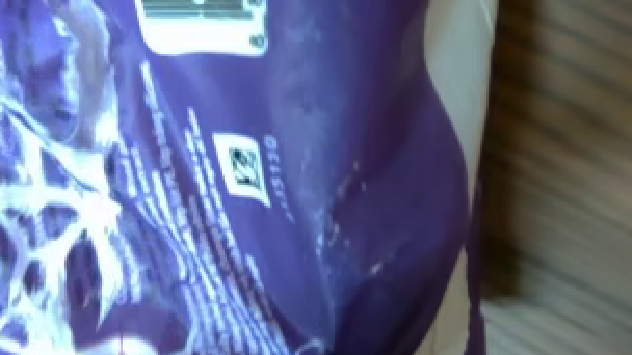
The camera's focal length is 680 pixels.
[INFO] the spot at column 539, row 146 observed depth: 0.124 m
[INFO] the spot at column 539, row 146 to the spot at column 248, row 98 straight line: 0.068 m
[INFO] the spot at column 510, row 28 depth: 0.120 m
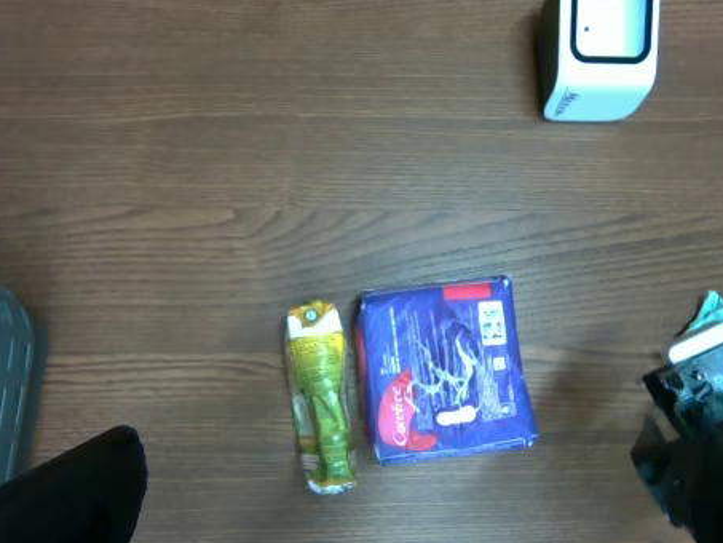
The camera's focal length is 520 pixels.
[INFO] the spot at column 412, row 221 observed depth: 0.459 m
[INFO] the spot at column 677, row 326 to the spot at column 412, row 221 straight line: 0.258 m
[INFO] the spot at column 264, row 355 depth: 0.435 m
